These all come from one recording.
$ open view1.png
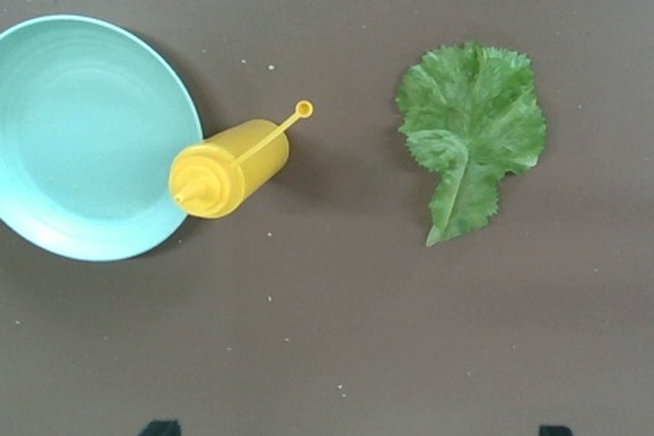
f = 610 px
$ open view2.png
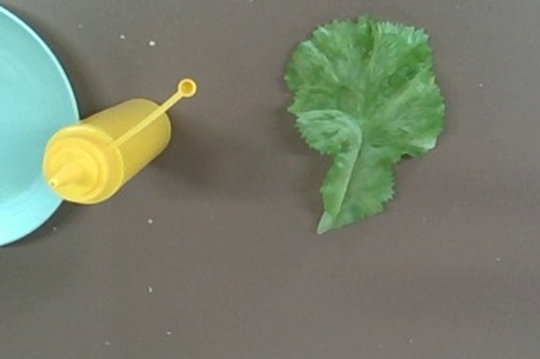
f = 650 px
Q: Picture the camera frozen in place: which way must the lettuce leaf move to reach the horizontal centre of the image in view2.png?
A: left
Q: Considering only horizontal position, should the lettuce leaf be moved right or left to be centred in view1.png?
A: left
